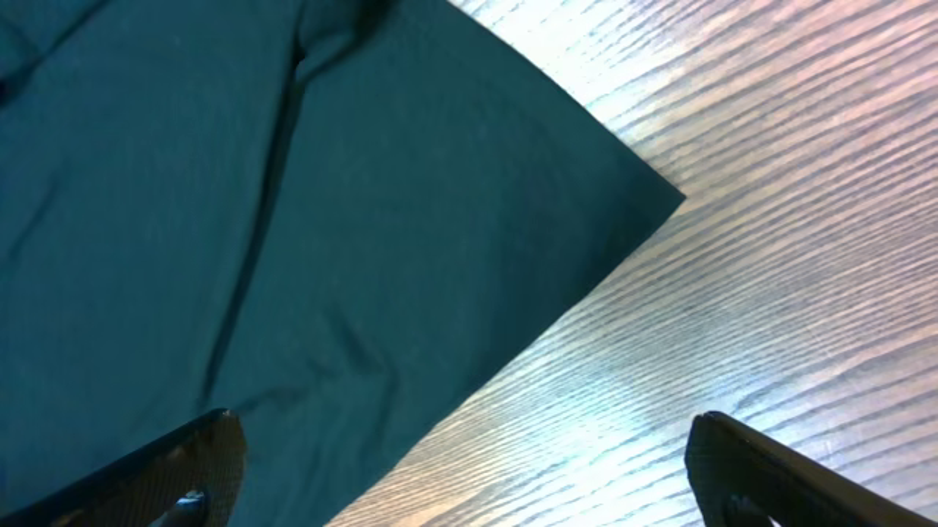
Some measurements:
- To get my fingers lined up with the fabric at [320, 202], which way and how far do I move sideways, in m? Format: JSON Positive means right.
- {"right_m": -0.082}
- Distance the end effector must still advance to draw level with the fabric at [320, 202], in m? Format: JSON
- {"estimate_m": 0.183}
